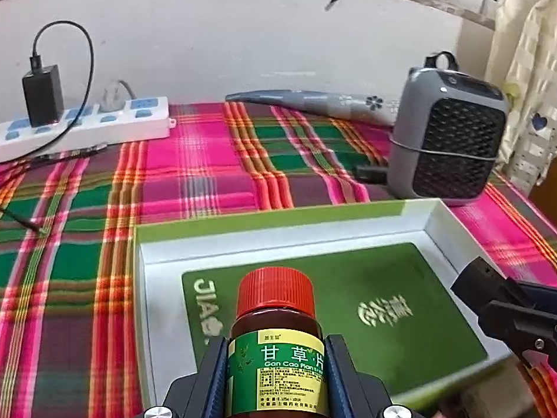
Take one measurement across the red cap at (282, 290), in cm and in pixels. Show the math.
True span ≈ 2.6 cm
Edge pixels: (238, 292), (312, 290)
Span in the image = √((312 - 238)² + (292 - 290)²) = 74 px
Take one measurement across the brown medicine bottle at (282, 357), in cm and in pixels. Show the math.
True span ≈ 2.9 cm
Edge pixels: (228, 357), (322, 357)
Span in the image = 322 - 228 = 94 px
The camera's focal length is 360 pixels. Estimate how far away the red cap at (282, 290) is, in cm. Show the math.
Distance from the camera = focal length · true span / span in the image = 360 · 2.6 / 74 = 12.6 cm
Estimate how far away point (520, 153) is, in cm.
80.2
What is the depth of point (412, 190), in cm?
31.4
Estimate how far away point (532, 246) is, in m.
0.315
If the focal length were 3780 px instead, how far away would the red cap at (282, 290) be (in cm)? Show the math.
Distance from the camera = focal length · true span / span in the image = 3780 · 2.6 / 74 = 132.8 cm
